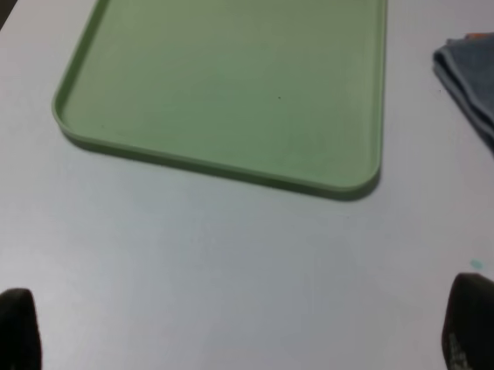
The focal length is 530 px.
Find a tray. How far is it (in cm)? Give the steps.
Pixel: (225, 74)
Edges: (64, 78), (383, 89)
Apparent size = sqrt((383 - 64)**2 + (89 - 78)**2) = 319 px
True size ~ 27.3 cm
Distance = focal length * true size / apparent size = 530 * 27.3 / 319 = 45.4 cm
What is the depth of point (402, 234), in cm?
40.1
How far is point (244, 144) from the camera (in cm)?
43.1
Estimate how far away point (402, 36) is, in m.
0.51
